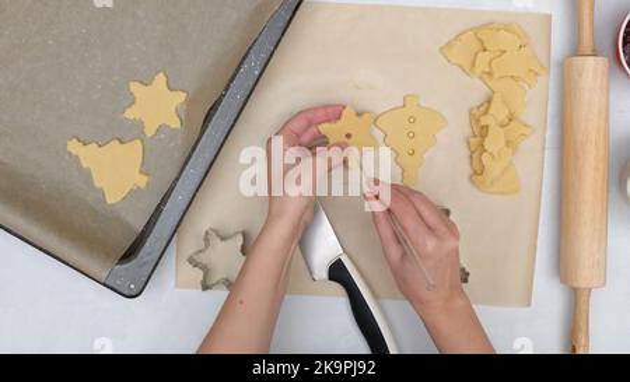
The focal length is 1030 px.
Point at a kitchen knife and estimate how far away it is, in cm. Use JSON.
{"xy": [347, 277], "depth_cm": 107.9}
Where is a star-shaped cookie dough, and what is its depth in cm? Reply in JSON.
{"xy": [156, 105], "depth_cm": 107.0}
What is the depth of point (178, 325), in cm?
110.0
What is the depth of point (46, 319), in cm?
109.8
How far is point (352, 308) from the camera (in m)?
1.093
